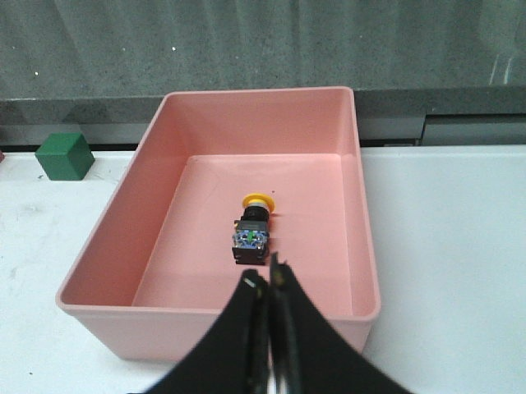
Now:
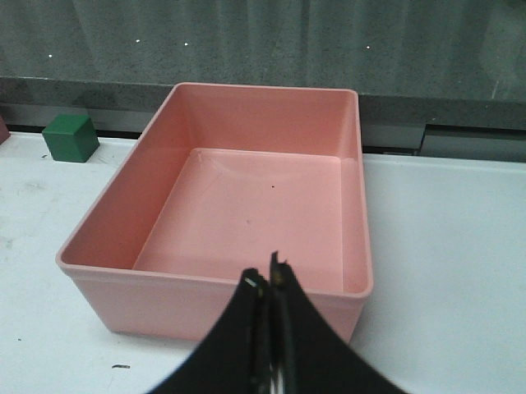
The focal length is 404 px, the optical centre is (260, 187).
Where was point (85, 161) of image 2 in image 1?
[82, 178]
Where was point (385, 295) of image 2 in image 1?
[394, 300]
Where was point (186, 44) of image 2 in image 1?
[173, 49]
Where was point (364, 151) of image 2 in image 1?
[364, 145]
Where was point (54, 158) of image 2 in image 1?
[50, 178]
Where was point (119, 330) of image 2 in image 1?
[130, 357]
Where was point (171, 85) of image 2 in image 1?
[161, 96]
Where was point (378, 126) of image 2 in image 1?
[377, 120]
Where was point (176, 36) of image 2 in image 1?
[162, 41]
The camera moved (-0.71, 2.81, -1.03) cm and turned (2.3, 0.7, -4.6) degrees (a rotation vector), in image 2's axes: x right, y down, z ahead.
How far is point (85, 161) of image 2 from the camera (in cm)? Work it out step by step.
Match in image 1: (82, 178)
Lens distortion: small
With the camera's turn undone = (82, 178) rotated by (-2.3, -0.7, 4.6) degrees = (77, 180)
Disparity in y = 180 − 161 = 19 px
Pixels from centre = 180 − 187 = -7 px
Depth = (focal length × move down − pixels from centre × move ahead) / disparity = (404 × 2.81 − (-7) × (-1.03)) / 19 = (1135.24 − 7.21) / 19 = 1128.03 / 19 = 59.4 cm
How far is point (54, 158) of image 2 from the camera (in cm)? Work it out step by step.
Match in image 1: (50, 178)
Lens distortion: small
With the camera's turn undone = (50, 178) rotated by (-2.3, -0.7, 4.6) degrees = (45, 177)
Disparity in y = 177 − 158 = 19 px
Pixels from centre = 177 − 187 = -10 px
Depth = (focal length × move down − pixels from centre × move ahead) / disparity = (404 × 2.81 − (-10) × (-1.03)) / 19 = (1135.24 − 10.3) / 19 = 1124.94 / 19 = 59.2 cm
